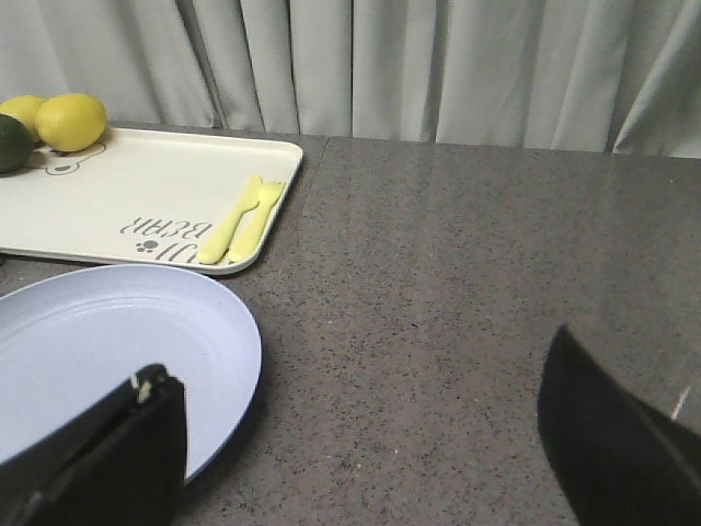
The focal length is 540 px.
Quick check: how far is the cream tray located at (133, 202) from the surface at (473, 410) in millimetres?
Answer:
Approximately 407 millimetres.
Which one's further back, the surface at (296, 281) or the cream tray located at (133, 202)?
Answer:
The cream tray located at (133, 202).
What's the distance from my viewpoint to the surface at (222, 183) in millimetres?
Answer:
Approximately 611 millimetres.
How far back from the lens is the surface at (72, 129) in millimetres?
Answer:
Approximately 635 millimetres.
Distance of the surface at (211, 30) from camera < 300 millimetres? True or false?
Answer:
False.
